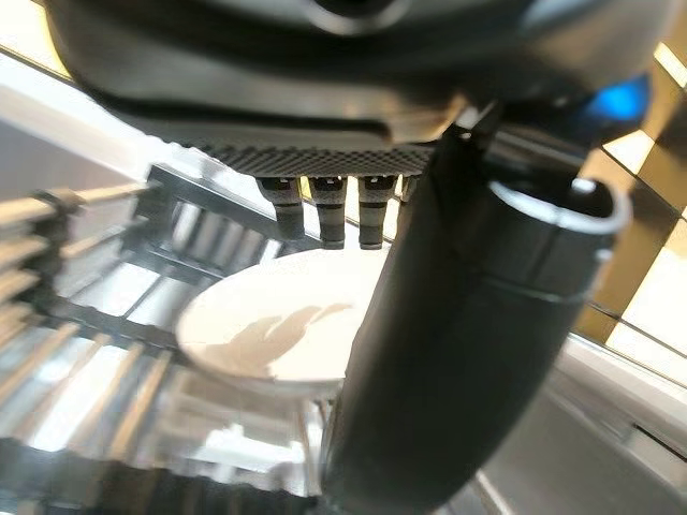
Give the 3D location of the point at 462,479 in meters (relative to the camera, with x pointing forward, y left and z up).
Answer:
(0.073, -0.022, -0.045)

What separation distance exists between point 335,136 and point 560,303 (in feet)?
0.16

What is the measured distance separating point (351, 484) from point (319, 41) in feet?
0.31

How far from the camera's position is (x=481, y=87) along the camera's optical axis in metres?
0.05

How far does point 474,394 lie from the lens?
60 millimetres

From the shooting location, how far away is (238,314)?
9.11 inches

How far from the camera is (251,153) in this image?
76mm

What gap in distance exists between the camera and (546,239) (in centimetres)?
4.8

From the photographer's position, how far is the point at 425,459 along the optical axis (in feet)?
0.23

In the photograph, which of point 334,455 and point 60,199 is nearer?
point 334,455

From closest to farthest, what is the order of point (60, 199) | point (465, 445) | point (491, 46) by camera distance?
point (491, 46) → point (465, 445) → point (60, 199)

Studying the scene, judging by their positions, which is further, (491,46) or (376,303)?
(376,303)

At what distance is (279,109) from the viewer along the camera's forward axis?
0.171 ft

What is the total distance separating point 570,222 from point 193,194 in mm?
315

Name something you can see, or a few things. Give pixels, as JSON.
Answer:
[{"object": "plate", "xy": [274, 328]}]

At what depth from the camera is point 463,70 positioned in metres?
0.04

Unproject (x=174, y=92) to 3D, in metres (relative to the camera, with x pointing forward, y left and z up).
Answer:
(0.049, 0.028, 0.027)
